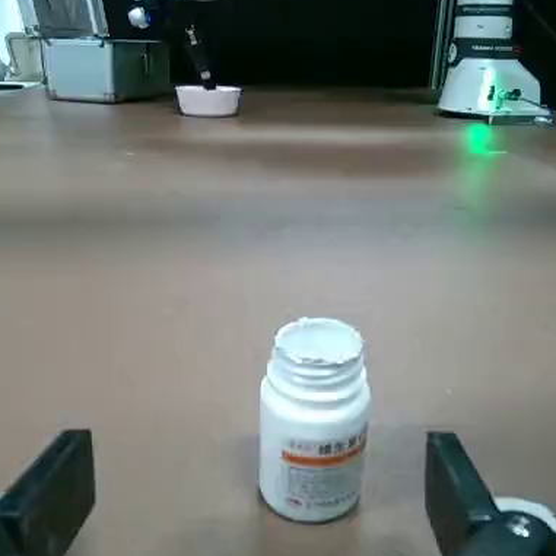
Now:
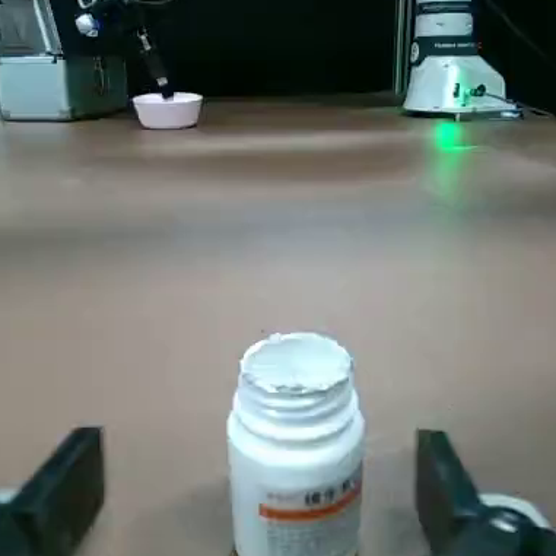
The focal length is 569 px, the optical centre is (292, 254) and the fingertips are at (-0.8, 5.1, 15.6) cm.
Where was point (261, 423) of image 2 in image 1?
[287, 386]
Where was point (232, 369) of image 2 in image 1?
[264, 346]
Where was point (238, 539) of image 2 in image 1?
[262, 477]
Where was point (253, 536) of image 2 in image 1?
[275, 475]
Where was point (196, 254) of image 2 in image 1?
[230, 242]
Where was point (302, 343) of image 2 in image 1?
[325, 327]
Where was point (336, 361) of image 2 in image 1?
[351, 342]
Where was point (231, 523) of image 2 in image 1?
[257, 464]
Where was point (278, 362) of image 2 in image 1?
[304, 340]
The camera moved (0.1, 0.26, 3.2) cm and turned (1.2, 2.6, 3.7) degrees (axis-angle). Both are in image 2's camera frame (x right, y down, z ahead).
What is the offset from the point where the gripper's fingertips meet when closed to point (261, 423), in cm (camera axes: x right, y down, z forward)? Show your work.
Same point in image 1: (287, 386)
Lens distortion: small
Corrected for the turn = (287, 386) rotated by (-1.2, -2.6, -3.7) degrees = (270, 400)
Shift in y = 400 - 423 = -23 px
Pixels from centre = 400 - 254 = 146 px
Depth = (focal length * move down - pixels from centre * move ahead) / shift = (569 * 0.26 - 146 * 3.2) / (-23) = (147.94 - 467.2) / (-23) = -319.26 / (-23) = 13.9 cm
Right of the camera = (x - centre x) * depth / focal length = (261 - 292) * 13.9 / 569 = -0.8 cm
Down from the camera = (y - centre y) * depth / focal length = (423 - 254) * 13.9 / 569 = 4.1 cm
Offset = (right, down, depth) - fingertips = (-0.8, 4.1, 13.9) - (-0.8, 5.1, 15.6) = (0.0, -1.0, -1.7) cm
Would the fingertips close on that exact spot? maybe
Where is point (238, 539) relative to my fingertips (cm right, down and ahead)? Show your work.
Same point in image 1: (262, 477)
Lens distortion: small
Corrected for the turn = (262, 477) rotated by (-1.2, -2.6, -3.7) degrees = (251, 494)
Shift in y = 494 - 539 = -45 px
Pixels from centre = 494 - 254 = 240 px
Depth = (focal length * move down - pixels from centre * move ahead) / shift = (569 * 0.26 - 240 * 3.2) / (-45) = (147.94 - 768) / (-45) = -620.06 / (-45) = 13.8 cm
Right of the camera = (x - centre x) * depth / focal length = (238 - 292) * 13.8 / 569 = -1.3 cm
Down from the camera = (y - centre y) * depth / focal length = (539 - 254) * 13.8 / 569 = 6.9 cm
Offset = (right, down, depth) - fingertips = (-1.3, 6.9, 13.8) - (-0.8, 5.1, 15.6) = (-0.5, 1.8, -1.8) cm
Would the fingertips close on that exact spot? maybe
